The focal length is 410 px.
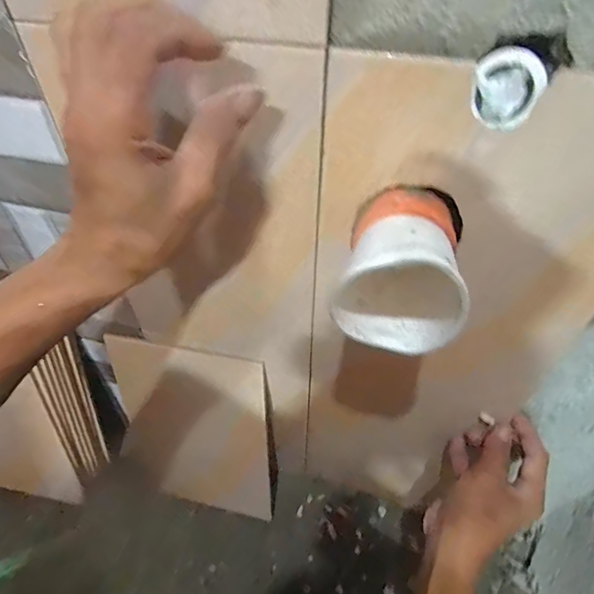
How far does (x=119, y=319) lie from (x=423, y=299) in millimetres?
345

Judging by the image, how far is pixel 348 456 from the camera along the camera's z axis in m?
0.60

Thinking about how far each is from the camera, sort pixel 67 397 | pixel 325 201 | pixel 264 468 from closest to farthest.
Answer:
pixel 325 201 < pixel 67 397 < pixel 264 468

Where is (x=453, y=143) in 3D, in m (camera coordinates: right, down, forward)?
(0.088, -0.086, 0.230)

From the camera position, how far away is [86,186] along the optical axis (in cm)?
18.6

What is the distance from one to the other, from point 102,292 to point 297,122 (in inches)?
5.92

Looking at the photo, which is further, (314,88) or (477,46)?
(314,88)

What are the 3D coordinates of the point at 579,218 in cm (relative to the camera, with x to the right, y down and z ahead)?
(16.7, -4.6, 24.3)

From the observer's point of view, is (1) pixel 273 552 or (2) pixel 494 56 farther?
(1) pixel 273 552

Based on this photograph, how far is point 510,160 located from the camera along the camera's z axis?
22.9 centimetres

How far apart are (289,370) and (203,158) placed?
0.28m

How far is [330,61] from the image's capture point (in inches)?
8.67

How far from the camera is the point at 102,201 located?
19.1cm

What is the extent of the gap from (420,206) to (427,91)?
0.206ft

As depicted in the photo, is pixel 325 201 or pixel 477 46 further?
pixel 325 201

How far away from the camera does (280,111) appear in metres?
0.25

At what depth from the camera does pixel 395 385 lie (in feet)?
1.33

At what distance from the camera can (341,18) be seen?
0.22m

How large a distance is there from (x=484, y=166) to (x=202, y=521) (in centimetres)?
59.1

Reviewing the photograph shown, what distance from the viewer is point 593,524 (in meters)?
0.45

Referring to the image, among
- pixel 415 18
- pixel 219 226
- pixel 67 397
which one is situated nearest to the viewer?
pixel 415 18

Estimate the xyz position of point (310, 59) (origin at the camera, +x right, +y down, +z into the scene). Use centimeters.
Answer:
(0.7, -13.1, 22.6)

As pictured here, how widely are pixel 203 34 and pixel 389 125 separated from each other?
0.355 feet
